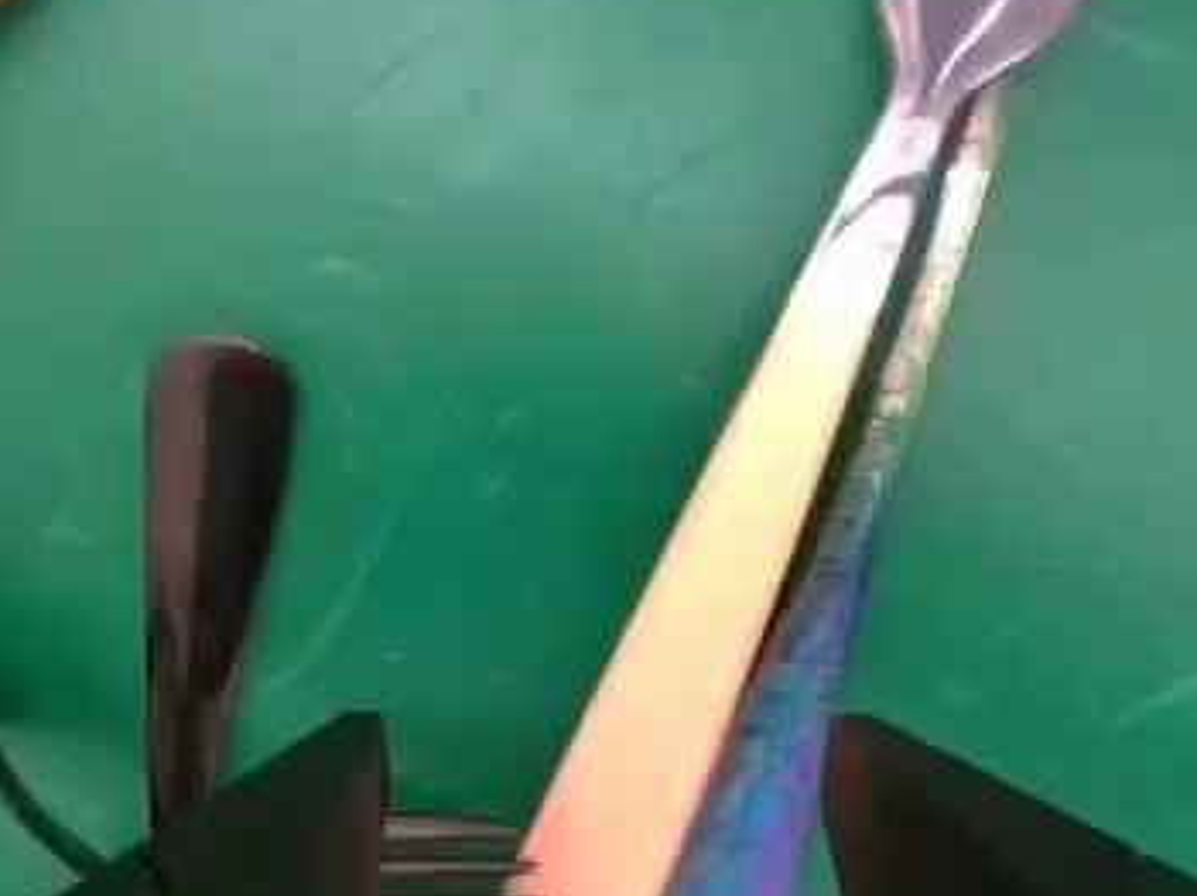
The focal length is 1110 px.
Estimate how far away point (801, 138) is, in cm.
13.5
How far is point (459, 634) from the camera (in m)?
0.150
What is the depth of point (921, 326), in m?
0.135
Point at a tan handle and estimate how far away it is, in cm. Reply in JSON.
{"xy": [630, 784], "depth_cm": 14.4}
